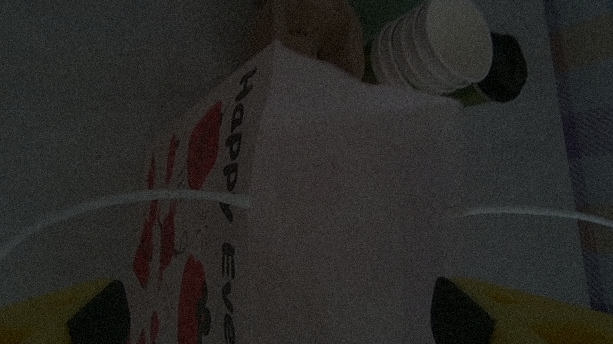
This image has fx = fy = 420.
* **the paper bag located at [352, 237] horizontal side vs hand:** right
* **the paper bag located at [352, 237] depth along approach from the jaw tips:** 162 mm
